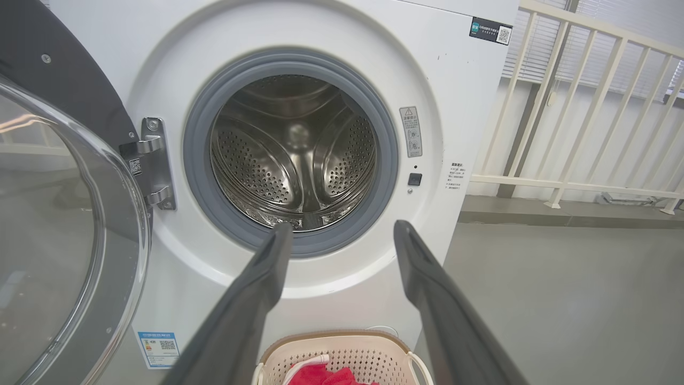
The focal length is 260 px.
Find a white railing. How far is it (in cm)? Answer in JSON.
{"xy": [561, 182], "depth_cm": 151.9}
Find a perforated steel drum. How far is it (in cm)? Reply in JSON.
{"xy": [293, 139], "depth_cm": 71.5}
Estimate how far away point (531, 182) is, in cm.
152.9
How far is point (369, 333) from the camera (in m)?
0.519
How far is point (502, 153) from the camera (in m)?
1.509
